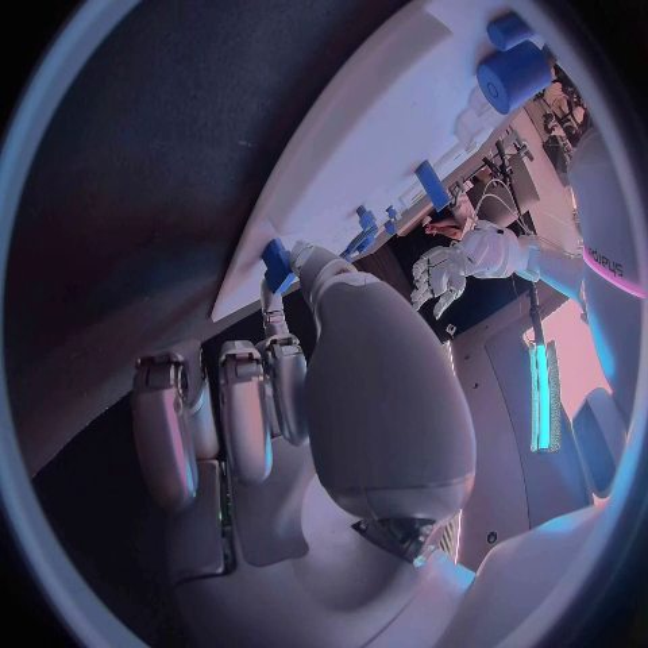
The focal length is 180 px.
closer: the spot at pixel (456, 316) or the spot at pixel (204, 317):
The spot at pixel (204, 317).
viewer distance to the spot at pixel (479, 309):
2.14 meters.
depth at the spot at pixel (465, 334):
2.31 meters.
camera proximity the spot at pixel (442, 335) vs the spot at pixel (181, 274):
The spot at pixel (181, 274).
dist the spot at pixel (204, 317) to the spot at pixel (181, 274):
0.08 meters.
the spot at pixel (348, 197) z distance from camera:
0.10 meters.
